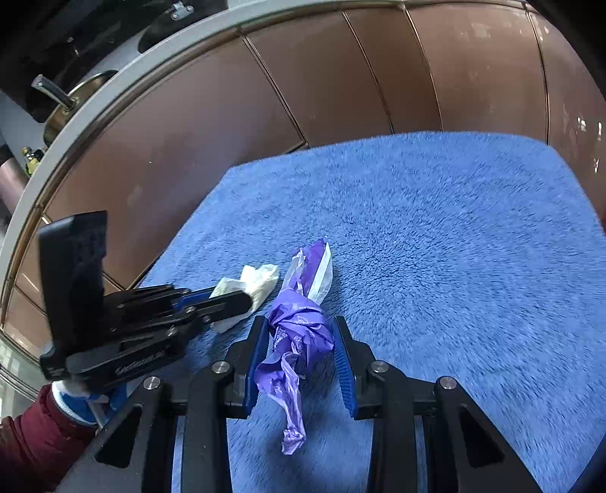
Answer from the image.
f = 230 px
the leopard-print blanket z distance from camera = no leopard-print blanket in this image
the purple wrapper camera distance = 3.9 inches
